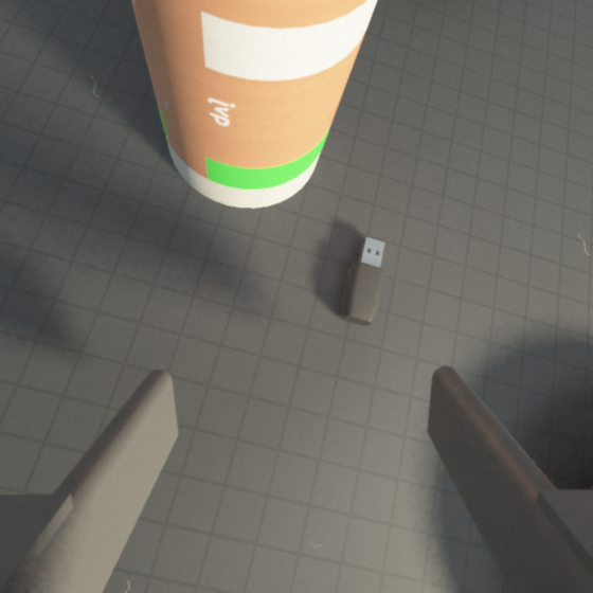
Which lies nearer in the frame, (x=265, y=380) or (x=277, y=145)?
(x=277, y=145)

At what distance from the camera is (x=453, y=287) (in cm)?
16.6

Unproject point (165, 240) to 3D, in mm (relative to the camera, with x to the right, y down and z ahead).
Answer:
(-51, -22, 151)

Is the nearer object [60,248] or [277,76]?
[277,76]

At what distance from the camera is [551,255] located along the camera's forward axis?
0.586ft

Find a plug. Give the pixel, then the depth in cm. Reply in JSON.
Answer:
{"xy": [364, 285], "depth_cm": 14.8}

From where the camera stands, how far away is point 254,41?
84mm

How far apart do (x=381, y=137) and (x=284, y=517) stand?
163 millimetres

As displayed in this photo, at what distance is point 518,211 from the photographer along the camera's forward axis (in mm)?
182

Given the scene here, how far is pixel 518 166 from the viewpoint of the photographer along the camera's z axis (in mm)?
188

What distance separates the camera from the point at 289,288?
15.4cm

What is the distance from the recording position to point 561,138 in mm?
197

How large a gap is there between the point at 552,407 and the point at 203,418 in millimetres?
141

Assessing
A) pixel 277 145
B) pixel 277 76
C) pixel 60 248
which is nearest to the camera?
pixel 277 76

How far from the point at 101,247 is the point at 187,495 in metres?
0.10

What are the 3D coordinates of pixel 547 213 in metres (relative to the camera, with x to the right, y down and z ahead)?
(0.120, -0.040, 0.184)

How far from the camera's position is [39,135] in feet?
0.50

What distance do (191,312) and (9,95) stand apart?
11.5 centimetres
